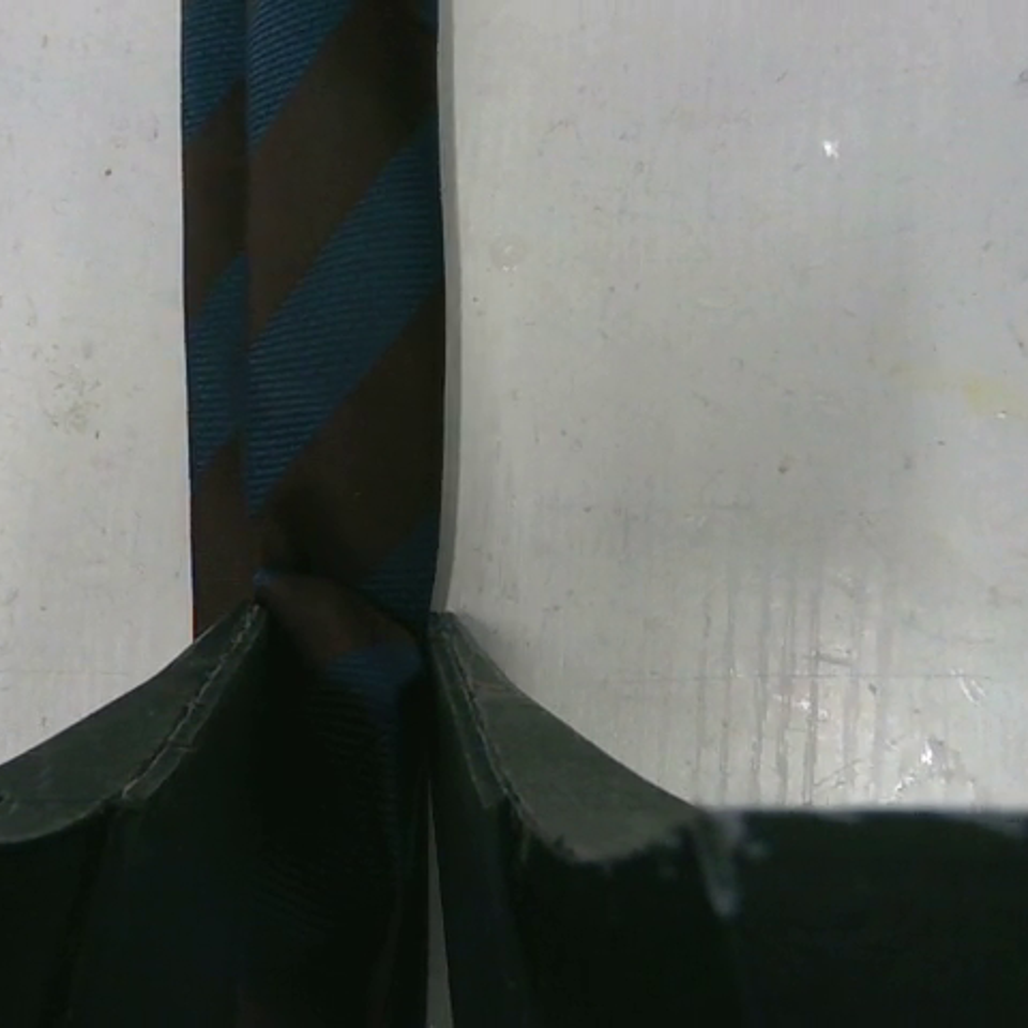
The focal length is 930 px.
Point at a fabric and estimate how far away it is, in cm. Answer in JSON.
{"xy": [313, 165], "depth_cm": 15.3}
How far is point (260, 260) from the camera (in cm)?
15.3
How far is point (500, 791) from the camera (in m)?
0.078
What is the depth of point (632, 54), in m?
0.158
